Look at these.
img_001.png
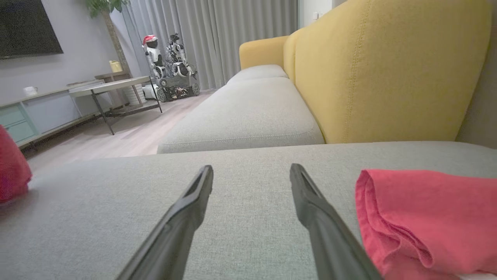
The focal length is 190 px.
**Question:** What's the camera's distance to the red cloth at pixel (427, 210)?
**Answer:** 17.8 cm from the camera.

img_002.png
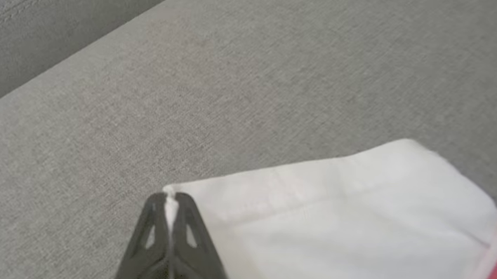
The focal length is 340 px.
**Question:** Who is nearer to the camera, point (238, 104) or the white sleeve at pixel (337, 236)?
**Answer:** The white sleeve at pixel (337, 236), it seems.

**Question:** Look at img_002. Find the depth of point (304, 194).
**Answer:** Approximately 14.0 cm.

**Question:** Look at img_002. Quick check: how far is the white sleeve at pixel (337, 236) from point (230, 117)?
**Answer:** Roughly 7.2 cm in a straight line.

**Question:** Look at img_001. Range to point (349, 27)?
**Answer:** Approximately 42.9 cm.

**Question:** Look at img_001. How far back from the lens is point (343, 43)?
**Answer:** Somewhere near 44.4 cm.

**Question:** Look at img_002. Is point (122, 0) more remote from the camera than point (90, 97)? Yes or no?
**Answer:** yes

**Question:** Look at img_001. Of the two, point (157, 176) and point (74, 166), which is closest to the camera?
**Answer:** Closer: point (157, 176)

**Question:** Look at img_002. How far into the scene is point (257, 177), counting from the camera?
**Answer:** I'd say 14.1 cm.

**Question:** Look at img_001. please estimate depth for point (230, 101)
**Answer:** Approximately 87.7 cm.

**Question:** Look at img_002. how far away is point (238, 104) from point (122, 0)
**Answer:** 21.2 cm or so.

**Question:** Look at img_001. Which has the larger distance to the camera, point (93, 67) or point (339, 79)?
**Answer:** Point (93, 67), I'd say.

